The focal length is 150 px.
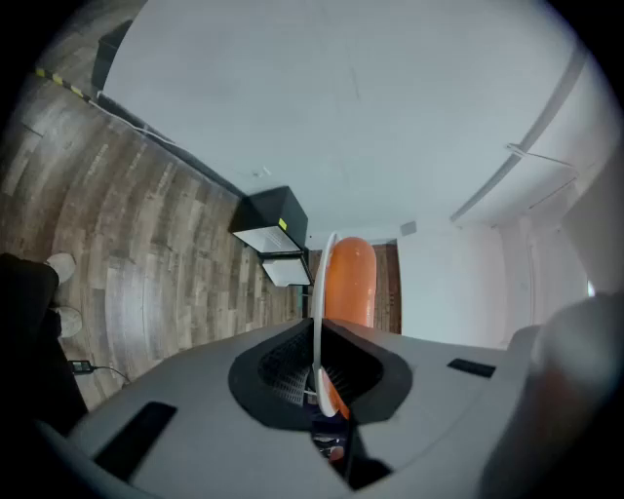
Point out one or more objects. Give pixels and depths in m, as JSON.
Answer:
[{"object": "orange food", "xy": [350, 278], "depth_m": 0.122}]

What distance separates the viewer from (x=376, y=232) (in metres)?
1.842

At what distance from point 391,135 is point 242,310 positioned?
5.107 ft

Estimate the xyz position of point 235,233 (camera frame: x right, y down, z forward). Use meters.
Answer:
(-0.588, -0.116, 1.032)

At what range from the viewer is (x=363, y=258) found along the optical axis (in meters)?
0.126

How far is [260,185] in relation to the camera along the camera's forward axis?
0.999 meters

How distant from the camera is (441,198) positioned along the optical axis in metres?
1.054

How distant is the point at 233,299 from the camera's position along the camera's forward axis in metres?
1.041

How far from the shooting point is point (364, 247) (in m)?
0.130

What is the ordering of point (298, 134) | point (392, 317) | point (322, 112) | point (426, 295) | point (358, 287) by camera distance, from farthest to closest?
1. point (392, 317)
2. point (426, 295)
3. point (298, 134)
4. point (322, 112)
5. point (358, 287)

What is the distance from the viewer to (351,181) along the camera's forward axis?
97.3cm

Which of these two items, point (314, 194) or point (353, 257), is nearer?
point (353, 257)

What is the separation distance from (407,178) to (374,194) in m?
0.284

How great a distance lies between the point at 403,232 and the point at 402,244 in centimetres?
15.1

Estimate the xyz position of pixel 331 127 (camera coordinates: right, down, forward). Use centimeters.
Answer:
(8.1, -56.8, 57.0)

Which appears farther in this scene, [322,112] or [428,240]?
[428,240]

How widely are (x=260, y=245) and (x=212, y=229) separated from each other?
455 mm

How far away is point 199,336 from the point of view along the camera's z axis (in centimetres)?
72.4
